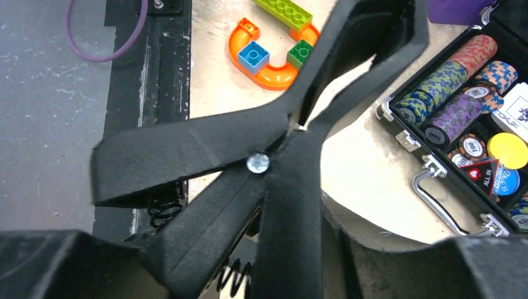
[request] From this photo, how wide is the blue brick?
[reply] ~3.7 cm.
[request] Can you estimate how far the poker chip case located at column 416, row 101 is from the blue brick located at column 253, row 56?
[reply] ~22.2 cm.
